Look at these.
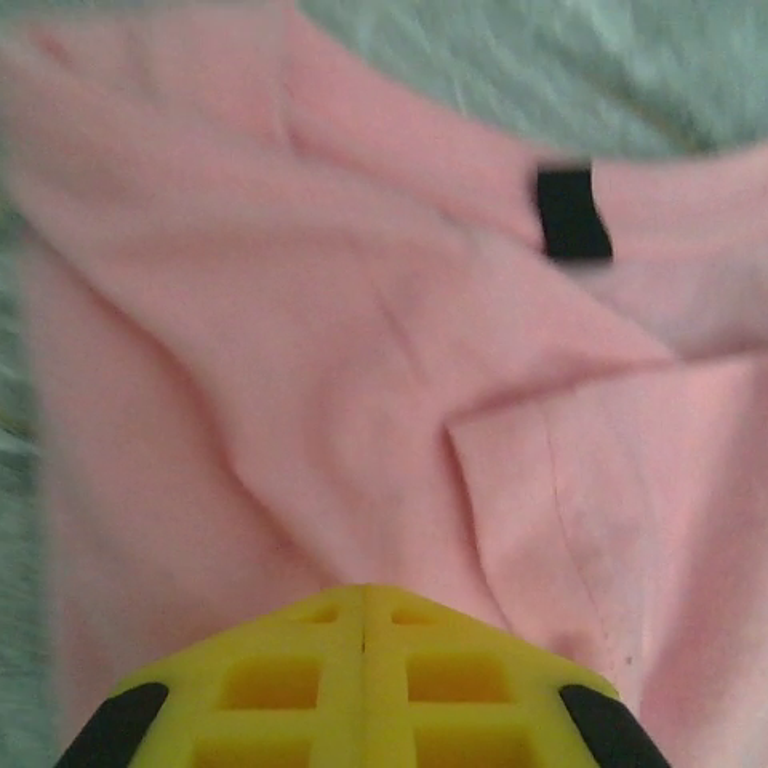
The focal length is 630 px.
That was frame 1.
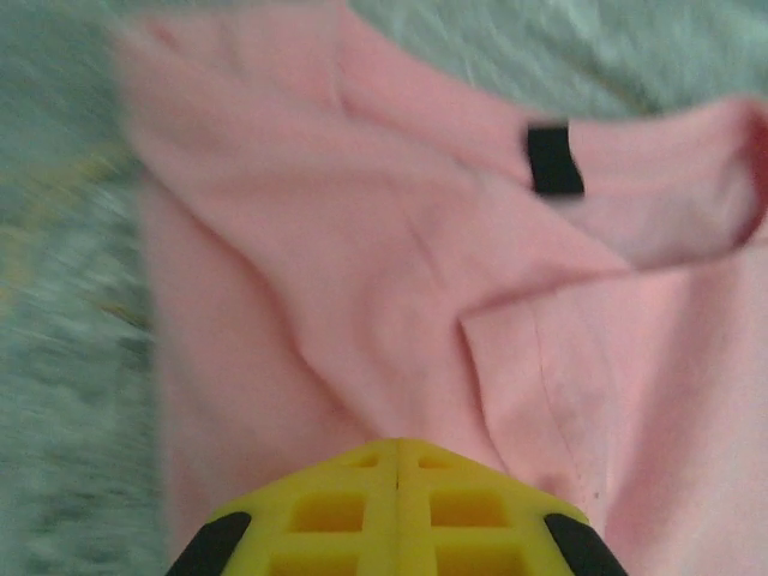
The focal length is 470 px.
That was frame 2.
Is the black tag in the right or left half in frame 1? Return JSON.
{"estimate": "right"}
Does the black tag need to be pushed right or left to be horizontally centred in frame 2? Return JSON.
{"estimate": "left"}
